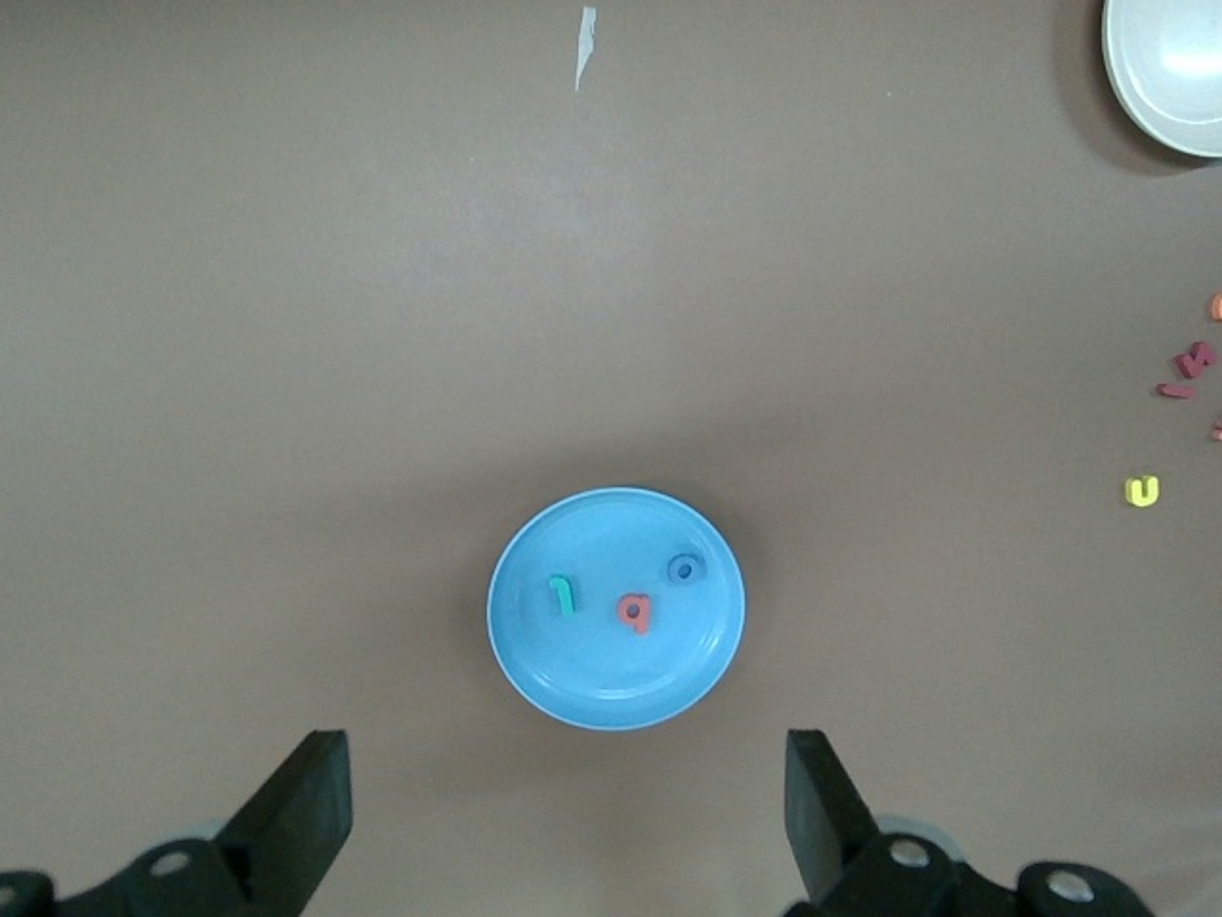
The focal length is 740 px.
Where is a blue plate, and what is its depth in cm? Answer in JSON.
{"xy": [617, 597], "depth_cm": 58.6}
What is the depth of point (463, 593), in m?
0.58
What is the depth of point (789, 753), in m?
0.15
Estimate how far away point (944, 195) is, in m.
0.55
